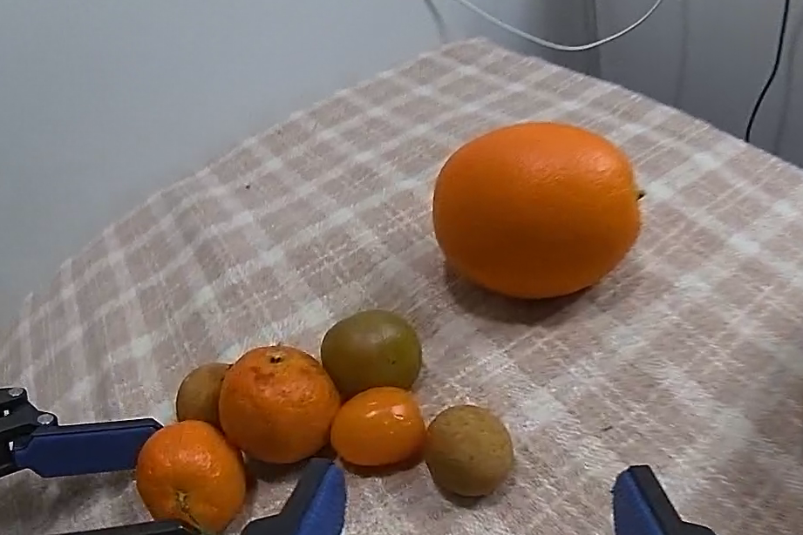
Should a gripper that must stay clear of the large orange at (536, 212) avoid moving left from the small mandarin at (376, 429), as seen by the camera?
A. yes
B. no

B

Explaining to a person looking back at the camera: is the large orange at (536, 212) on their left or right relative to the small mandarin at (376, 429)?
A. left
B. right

A

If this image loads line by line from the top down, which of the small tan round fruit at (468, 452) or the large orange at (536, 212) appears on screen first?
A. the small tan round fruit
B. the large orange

B

